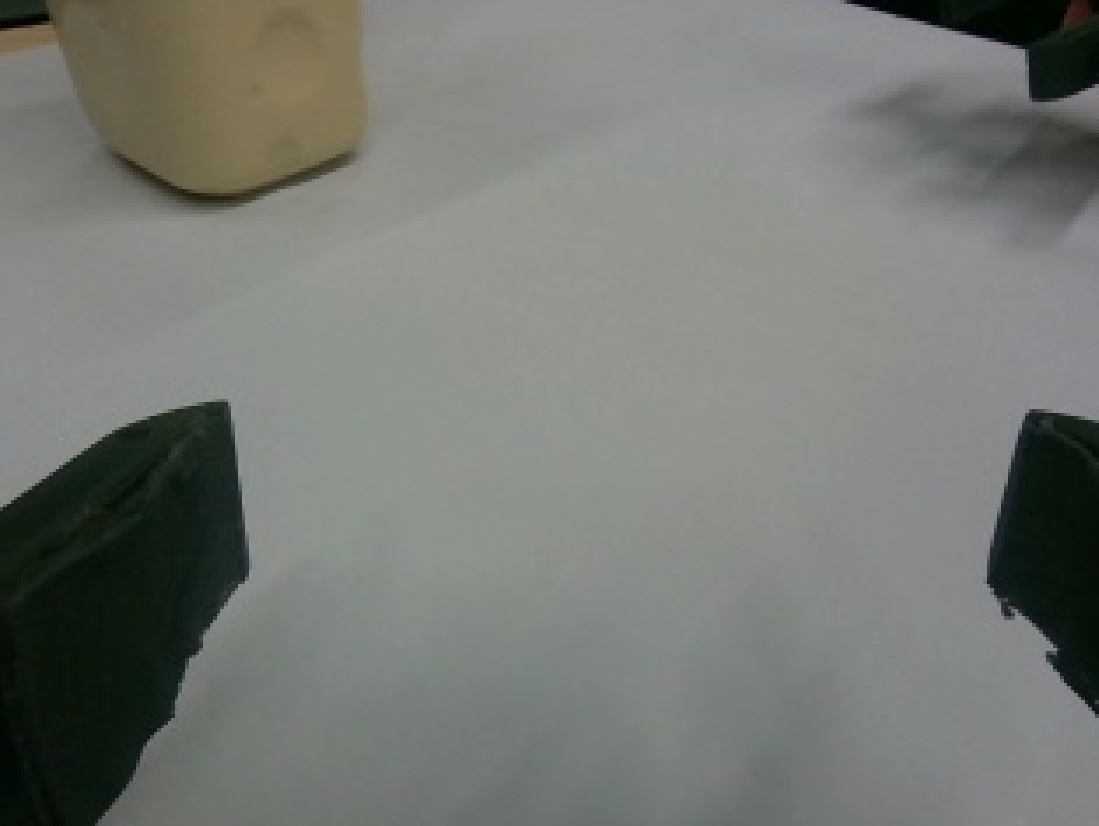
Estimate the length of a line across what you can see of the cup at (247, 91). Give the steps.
True size ≈ 9.7 cm
Edges: (78, 91), (362, 91)
Size in pixels = 362 − 78 = 284 px
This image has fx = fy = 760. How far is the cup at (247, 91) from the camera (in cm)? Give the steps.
Distance from the camera = focal length × true size ÷ size in pixels = 760 × 9.7 ÷ 284 = 26.0 cm
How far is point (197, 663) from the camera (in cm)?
14.7
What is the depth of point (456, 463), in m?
0.19
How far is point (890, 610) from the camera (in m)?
0.17
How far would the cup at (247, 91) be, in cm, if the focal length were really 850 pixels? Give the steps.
Distance from the camera = focal length × true size ÷ size in pixels = 850 × 9.7 ÷ 284 = 29.0 cm
